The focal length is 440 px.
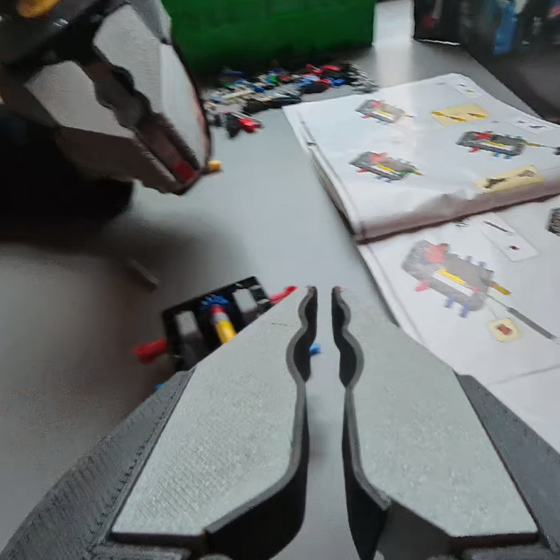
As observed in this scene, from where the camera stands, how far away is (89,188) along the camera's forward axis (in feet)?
1.238

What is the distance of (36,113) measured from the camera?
225mm

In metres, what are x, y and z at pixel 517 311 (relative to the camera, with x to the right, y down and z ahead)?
(0.128, 0.018, 0.219)

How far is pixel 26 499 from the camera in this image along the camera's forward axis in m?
0.200

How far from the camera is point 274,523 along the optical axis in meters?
0.066

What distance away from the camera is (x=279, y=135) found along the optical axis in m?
0.455

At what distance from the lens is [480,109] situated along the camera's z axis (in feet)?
1.375

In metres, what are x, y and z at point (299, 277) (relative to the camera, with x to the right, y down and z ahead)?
(0.016, 0.000, 0.283)

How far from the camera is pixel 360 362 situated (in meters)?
0.097

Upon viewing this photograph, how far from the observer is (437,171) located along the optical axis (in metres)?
0.326

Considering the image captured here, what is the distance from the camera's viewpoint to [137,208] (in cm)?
39.3

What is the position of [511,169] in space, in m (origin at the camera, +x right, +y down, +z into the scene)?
(0.165, -0.075, 0.302)
